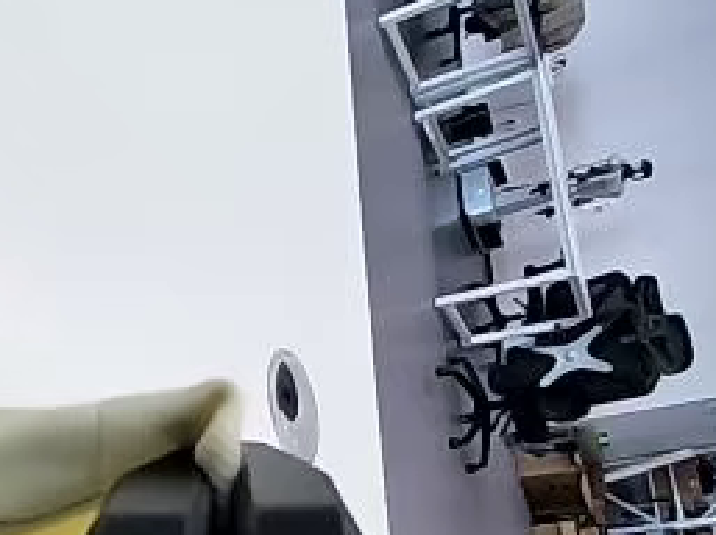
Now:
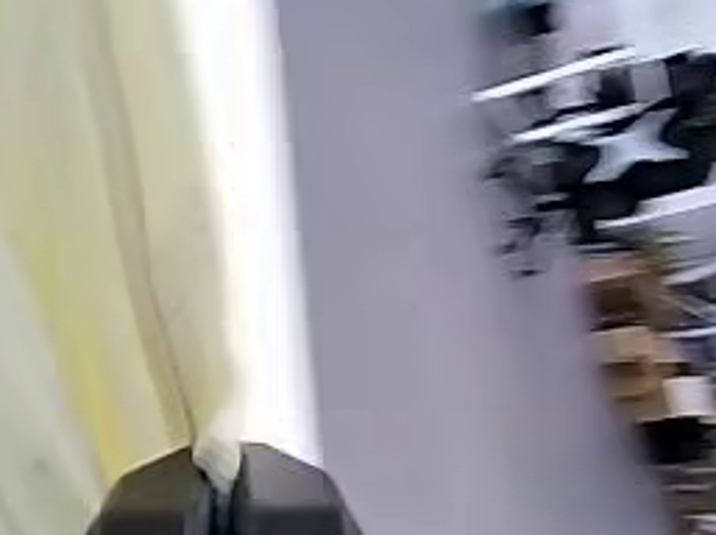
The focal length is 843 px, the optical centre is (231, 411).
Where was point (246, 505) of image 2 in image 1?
on the gripper
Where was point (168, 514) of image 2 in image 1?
on the gripper
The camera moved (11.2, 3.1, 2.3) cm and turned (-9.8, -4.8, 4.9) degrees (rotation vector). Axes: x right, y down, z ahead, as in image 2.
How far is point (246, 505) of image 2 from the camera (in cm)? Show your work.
In image 1: it moves with the camera, so can't triangulate
Depth by eye ≈ 7.6 cm
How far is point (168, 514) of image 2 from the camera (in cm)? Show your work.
In image 1: it moves with the camera, so can't triangulate
Depth by eye ≈ 7.4 cm
